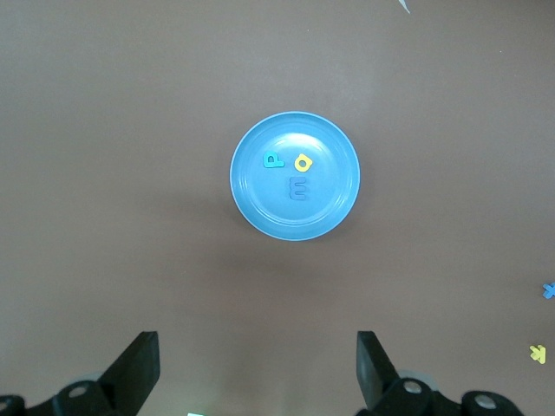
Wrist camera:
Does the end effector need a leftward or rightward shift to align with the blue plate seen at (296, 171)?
right
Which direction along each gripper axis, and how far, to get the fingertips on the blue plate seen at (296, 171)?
35 mm right, 94 mm up and 375 mm forward
